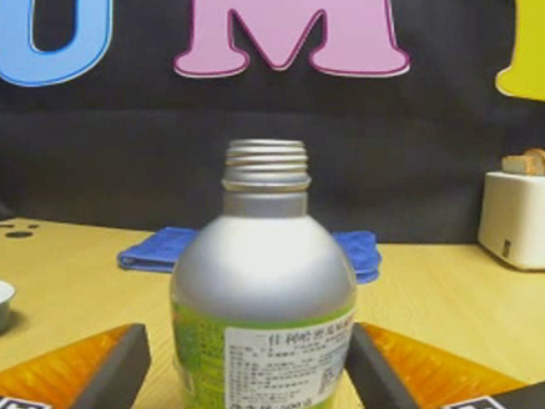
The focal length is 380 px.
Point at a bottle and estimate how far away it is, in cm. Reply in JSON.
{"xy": [265, 281], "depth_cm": 10.7}
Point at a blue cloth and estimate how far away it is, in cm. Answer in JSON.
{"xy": [154, 253], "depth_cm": 49.7}
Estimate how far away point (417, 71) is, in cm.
50.4
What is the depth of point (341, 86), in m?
0.539
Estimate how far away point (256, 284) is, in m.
0.107
